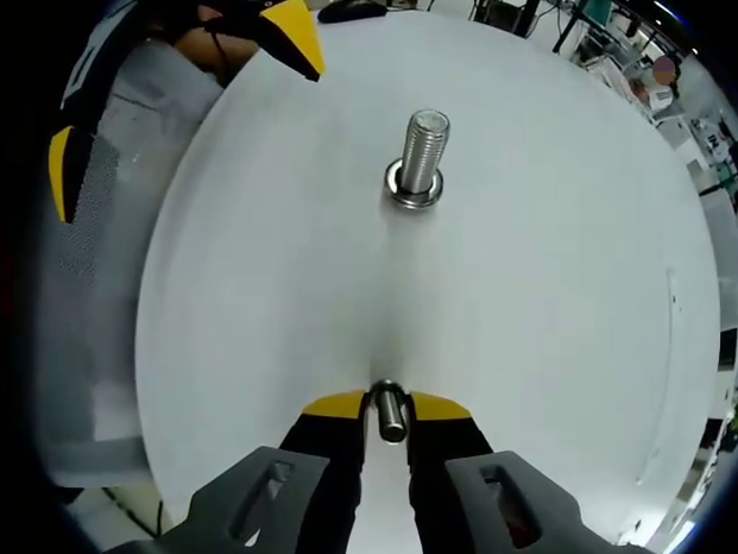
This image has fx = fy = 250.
How far back from the small upright bolt seen at 391,420 is the surface at 445,352 along the optical axis?

approximately 50 mm

Tell me how far into the scene the large upright bolt seen at 422,150 sits, measured from the camera.

approximately 106 mm

camera to the surface at 475,314 distance pls

approximately 140 mm

Range to the surface at 183,170?

approximately 174 mm

